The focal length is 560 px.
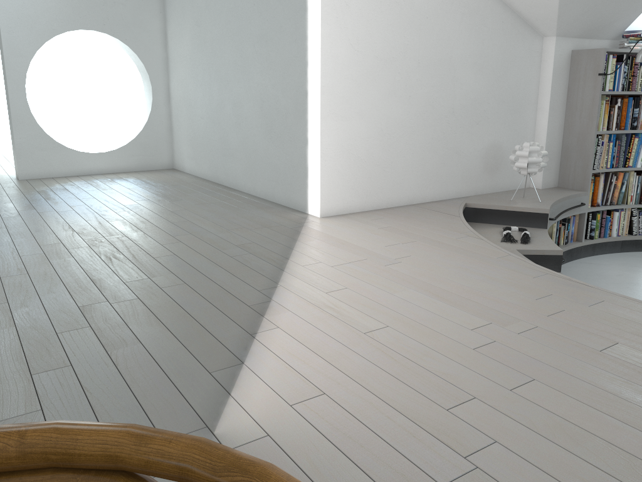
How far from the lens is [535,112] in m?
5.55

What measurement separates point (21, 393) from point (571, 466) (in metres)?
1.68

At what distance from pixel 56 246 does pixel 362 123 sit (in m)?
2.38

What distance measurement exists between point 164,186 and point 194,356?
3956 millimetres

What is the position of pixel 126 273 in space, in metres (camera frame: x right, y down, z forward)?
(-1.05, 0.26, 3.01)

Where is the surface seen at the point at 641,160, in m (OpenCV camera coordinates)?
(3.28, -0.65, 5.69)

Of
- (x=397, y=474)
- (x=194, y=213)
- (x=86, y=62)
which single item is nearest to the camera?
(x=397, y=474)

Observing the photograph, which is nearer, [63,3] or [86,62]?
[63,3]

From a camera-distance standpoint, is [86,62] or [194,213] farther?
[86,62]

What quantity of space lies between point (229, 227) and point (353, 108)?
1333 mm

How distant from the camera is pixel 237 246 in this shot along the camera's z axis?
3.54 meters

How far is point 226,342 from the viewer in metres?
2.18

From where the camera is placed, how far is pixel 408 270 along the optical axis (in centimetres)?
307

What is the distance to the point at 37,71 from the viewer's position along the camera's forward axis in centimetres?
948

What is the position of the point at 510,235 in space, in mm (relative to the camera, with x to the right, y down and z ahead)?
(1500, 85, 4411)

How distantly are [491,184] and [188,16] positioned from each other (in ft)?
12.1

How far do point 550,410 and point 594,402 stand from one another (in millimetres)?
162

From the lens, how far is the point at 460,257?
3.32 metres

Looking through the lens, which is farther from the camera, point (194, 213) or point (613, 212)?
point (613, 212)

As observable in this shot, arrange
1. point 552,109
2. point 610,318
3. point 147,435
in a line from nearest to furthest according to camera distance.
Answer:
point 147,435 < point 610,318 < point 552,109

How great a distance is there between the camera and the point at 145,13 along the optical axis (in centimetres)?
650

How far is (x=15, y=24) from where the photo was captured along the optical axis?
581 centimetres

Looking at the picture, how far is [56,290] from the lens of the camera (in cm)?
274
